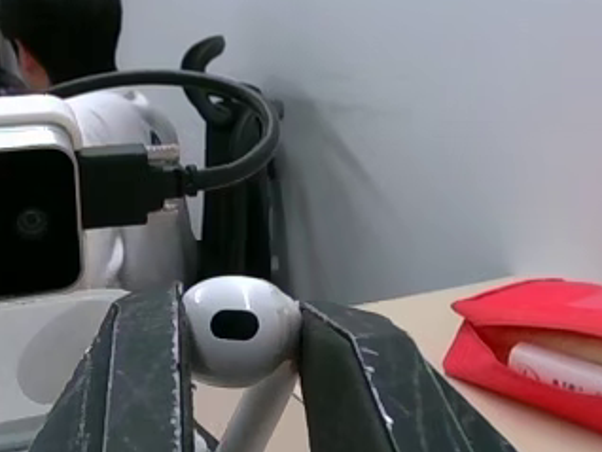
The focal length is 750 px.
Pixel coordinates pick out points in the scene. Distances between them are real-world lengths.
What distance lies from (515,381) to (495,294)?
113mm

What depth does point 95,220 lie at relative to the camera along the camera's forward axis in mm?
182

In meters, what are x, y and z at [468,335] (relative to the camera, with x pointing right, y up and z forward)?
(0.146, -0.098, 0.682)

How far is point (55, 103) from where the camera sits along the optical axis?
0.18 meters

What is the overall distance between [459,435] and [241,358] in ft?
0.12

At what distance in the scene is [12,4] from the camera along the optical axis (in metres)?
1.16

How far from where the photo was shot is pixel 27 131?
0.17 metres

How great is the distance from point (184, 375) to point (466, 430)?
0.03 m

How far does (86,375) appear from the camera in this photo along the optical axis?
0.07 metres

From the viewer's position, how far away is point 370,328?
88 millimetres

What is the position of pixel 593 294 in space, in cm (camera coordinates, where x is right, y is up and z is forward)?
(25.9, -6.2, 70.6)

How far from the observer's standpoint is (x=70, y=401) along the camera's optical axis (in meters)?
0.07

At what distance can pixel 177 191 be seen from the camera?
19.5 centimetres

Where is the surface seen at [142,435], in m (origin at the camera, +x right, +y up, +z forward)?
(-0.013, -0.018, 0.062)

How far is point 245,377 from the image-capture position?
0.322 ft

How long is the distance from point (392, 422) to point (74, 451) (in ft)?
0.09

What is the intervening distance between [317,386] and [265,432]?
27 mm

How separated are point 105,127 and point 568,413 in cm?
68.2
